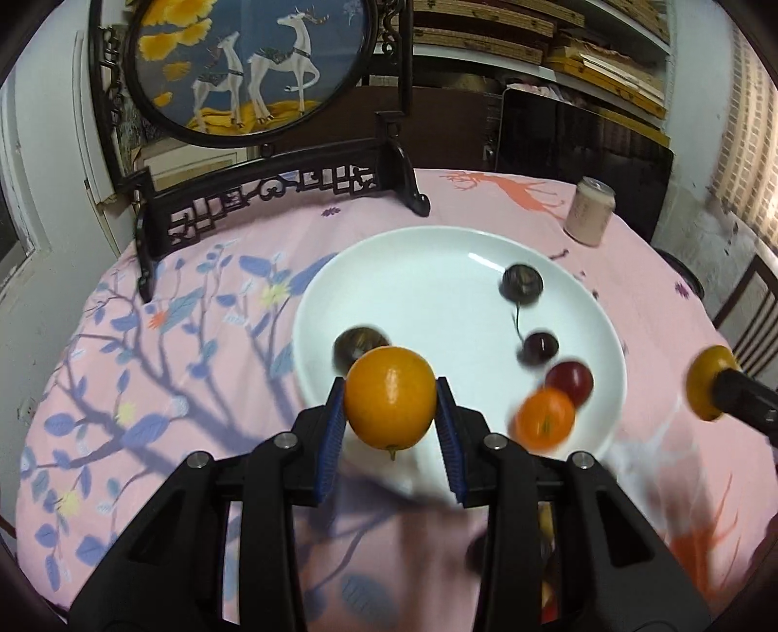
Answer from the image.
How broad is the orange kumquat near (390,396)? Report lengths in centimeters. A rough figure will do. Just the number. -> 4
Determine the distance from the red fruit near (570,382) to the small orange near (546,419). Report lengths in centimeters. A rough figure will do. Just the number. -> 4
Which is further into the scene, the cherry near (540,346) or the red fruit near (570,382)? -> cherry
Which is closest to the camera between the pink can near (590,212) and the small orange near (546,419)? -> small orange
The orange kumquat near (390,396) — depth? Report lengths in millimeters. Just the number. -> 100
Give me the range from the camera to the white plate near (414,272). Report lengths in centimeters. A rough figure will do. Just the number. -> 28
